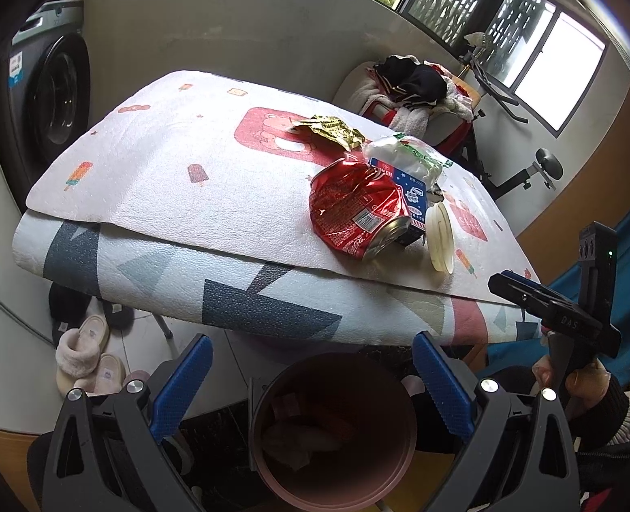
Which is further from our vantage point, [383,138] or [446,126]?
[446,126]

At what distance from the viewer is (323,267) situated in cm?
23.0

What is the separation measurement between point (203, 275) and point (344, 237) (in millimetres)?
134

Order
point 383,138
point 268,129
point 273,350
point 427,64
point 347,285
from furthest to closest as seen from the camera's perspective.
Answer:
point 427,64 > point 273,350 > point 268,129 > point 383,138 > point 347,285

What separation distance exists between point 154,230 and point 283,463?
474 mm

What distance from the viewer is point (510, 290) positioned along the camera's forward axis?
0.160 meters

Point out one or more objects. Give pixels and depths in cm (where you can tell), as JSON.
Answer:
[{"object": "padded table", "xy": [171, 175], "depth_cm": 23.2}, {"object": "gold wrapper", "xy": [333, 128], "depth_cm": 39.7}, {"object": "washing machine", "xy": [48, 107]}, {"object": "blue milk carton", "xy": [412, 197], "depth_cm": 27.8}, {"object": "white plastic lid", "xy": [439, 236], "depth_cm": 26.0}, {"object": "clear plastic bag", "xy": [404, 155]}]

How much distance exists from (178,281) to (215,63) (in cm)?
111.1

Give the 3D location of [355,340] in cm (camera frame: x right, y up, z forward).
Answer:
(3.7, -7.5, 21.3)

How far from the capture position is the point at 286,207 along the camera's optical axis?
26.2 cm

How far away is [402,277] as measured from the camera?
262mm

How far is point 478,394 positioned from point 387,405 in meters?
0.373

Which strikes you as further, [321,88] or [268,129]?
[321,88]

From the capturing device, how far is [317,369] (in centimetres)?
38.4

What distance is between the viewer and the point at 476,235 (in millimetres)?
405

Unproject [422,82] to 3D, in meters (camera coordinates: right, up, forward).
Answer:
(0.477, 0.771, 0.831)

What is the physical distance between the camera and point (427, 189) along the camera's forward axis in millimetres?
323

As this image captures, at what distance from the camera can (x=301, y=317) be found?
0.660 ft
